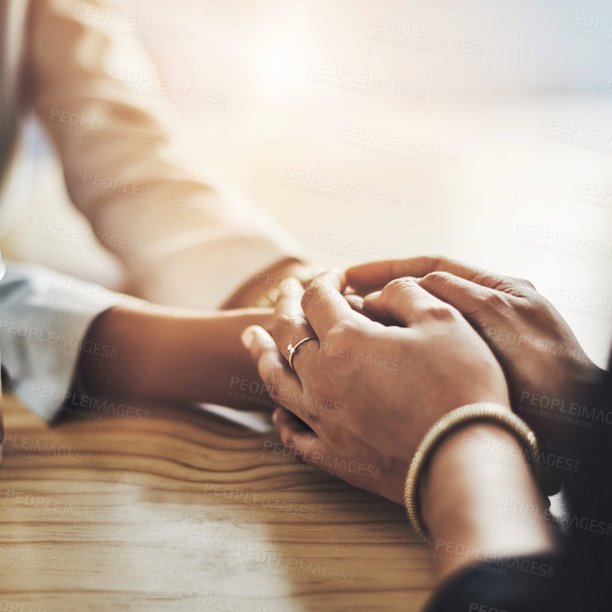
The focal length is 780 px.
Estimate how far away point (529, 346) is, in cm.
41.1
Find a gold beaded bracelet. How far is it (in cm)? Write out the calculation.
Pixel: (442, 432)
Opposite edges: (403, 495), (509, 411)
Size in pixels = √((509 − 403)² + (495 − 411)²) = 135 px
Physical size ≈ 6.5 cm
Depth = focal length × physical size ÷ size in pixels = 780 × 6.5 ÷ 135 = 37.6 cm
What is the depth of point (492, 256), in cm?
52.2
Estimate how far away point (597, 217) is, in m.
0.488
